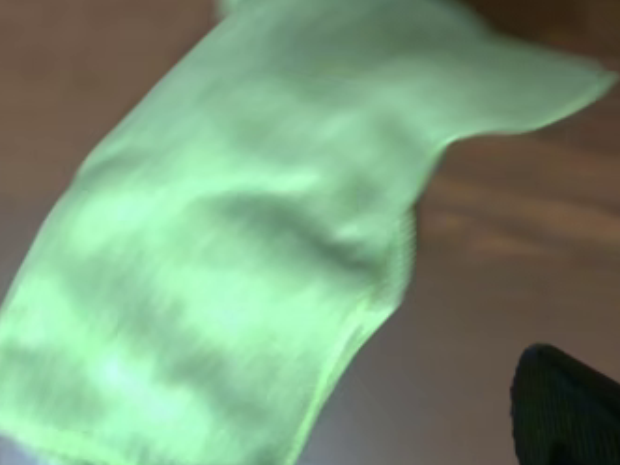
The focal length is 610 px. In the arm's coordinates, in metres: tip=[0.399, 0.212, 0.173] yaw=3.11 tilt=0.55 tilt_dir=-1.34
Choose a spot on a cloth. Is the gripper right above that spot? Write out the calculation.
Cloth: pixel (210, 282)
Spot straight below the gripper: (292, 286)
Error right in the image ≈ -0.035 m
Error up in the image ≈ 0.001 m
Image right, in the arm's axes = (cos(yaw), sin(yaw)) = (cos(3.11), sin(3.11)) = (-1.000, 0.032)
Image up, in the arm's axes = (-sin(yaw), cos(yaw)) = (-0.032, -1.000)
Move = error right * image right + error up * image up = -0.035 * (-1.000, 0.032) + 0.001 * (-0.032, -1.000) = (0.035, -0.002) m
Target = tip + move = (0.399, 0.212) + (0.035, -0.002) = (0.434, 0.210) m
Distance to move = sqrt(0.035^2 + (-0.002)^2) = 0.035 m
Lined up (within 0.02 m)? 0.035 >= 0.02, so no
